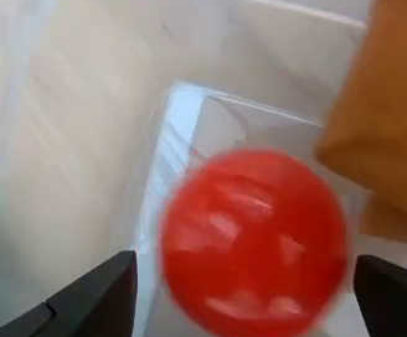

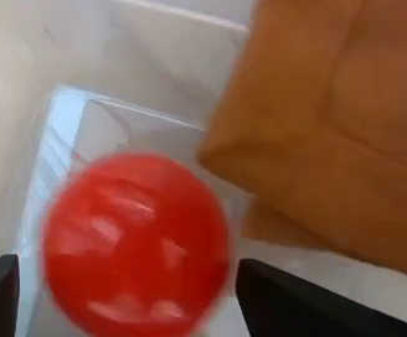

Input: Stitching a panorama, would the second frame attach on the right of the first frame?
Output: Yes.
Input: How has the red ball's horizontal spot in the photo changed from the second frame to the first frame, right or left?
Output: Right.
